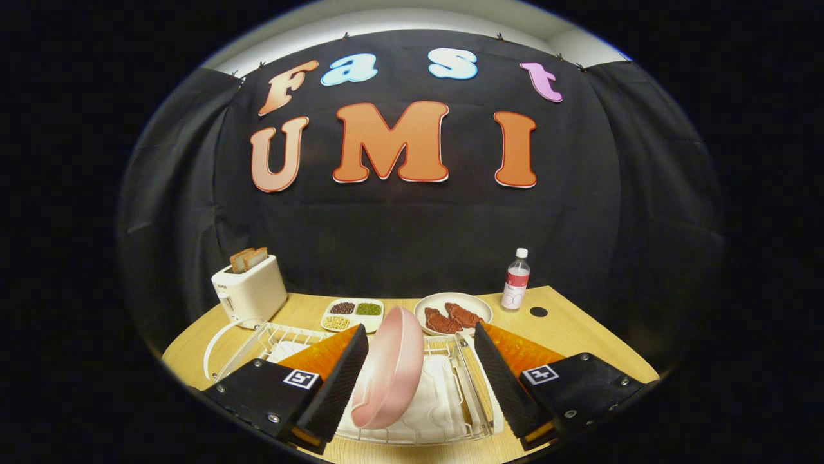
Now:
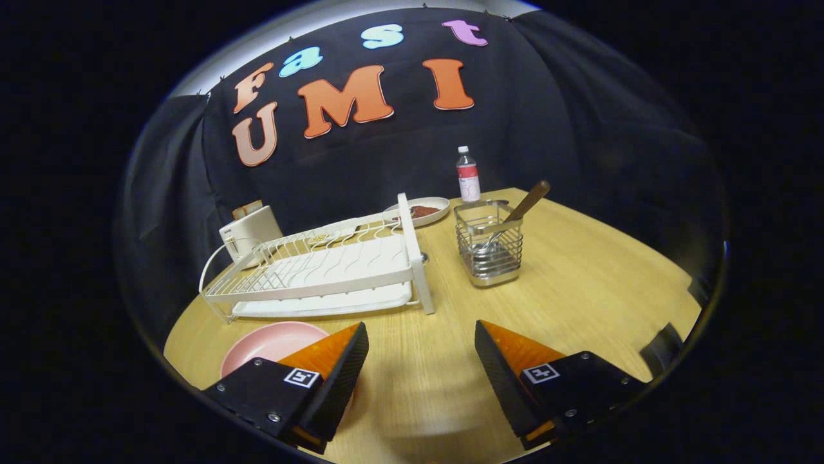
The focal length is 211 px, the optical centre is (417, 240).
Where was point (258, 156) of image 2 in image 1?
[273, 181]
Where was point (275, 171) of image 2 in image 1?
[288, 208]
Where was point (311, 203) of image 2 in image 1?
[322, 259]
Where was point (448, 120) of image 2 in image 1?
[504, 199]
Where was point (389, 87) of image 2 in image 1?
[450, 139]
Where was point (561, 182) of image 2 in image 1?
[590, 278]
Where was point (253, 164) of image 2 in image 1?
[265, 189]
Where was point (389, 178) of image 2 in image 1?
[422, 258]
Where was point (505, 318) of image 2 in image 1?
hidden
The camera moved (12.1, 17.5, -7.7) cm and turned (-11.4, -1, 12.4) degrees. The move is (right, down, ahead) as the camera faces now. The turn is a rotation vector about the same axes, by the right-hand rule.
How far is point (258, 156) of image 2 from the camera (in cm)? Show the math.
In image 1: (273, 181)
Lens distortion: too large to triangulate
Estimated depth ≈ 61.4 cm
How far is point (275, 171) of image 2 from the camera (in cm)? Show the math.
In image 1: (288, 208)
Lens distortion: too large to triangulate
Estimated depth ≈ 65.9 cm
